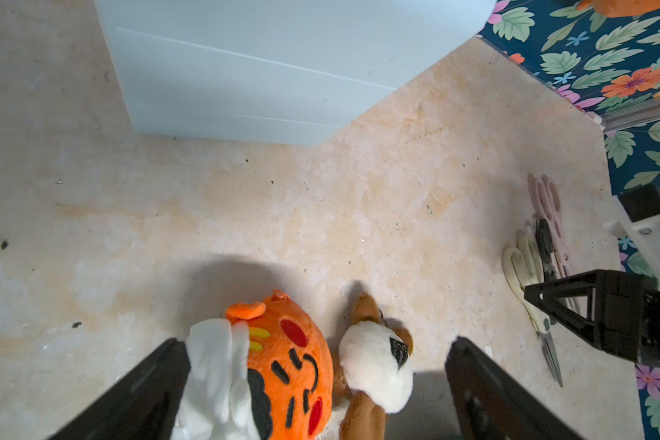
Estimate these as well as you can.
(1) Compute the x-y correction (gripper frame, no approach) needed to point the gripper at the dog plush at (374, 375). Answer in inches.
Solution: Shift 1.5 in to the right and 4.5 in down.
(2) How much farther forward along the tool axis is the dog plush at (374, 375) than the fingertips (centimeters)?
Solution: Close to 6.2 cm.
